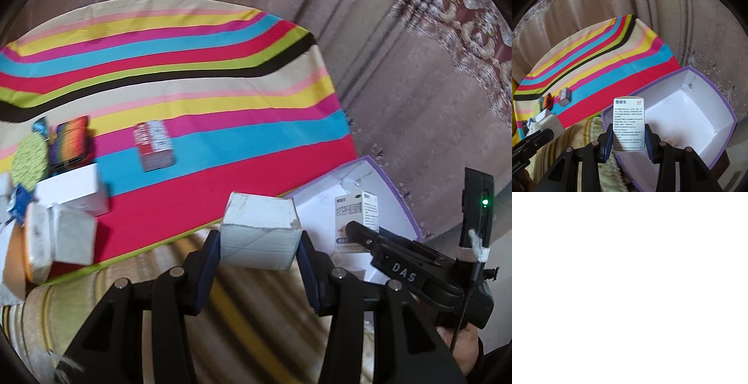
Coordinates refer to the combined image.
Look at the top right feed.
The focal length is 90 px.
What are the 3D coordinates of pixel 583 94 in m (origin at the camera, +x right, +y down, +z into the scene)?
(-0.137, -0.024, 0.257)

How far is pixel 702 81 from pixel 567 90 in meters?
0.450

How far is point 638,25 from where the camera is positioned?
29.6cm

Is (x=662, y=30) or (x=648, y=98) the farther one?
(x=662, y=30)

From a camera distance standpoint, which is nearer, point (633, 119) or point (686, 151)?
point (686, 151)

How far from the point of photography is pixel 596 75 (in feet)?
0.974

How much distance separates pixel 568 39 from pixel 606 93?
0.580 metres

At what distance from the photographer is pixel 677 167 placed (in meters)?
0.181

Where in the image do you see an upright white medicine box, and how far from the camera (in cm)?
(629, 123), 10.5 cm

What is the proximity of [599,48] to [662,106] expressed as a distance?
1.467ft

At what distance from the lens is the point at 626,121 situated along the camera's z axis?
0.347 feet

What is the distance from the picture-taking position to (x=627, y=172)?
12.6 cm

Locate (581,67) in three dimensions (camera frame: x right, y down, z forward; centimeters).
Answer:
(-22.6, -16.9, 36.9)

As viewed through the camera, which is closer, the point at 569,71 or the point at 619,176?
the point at 619,176

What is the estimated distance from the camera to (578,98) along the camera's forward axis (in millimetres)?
254

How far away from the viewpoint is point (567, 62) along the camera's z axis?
0.452m

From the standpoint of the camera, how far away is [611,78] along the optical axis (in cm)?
26.9

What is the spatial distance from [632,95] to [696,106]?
0.841 feet
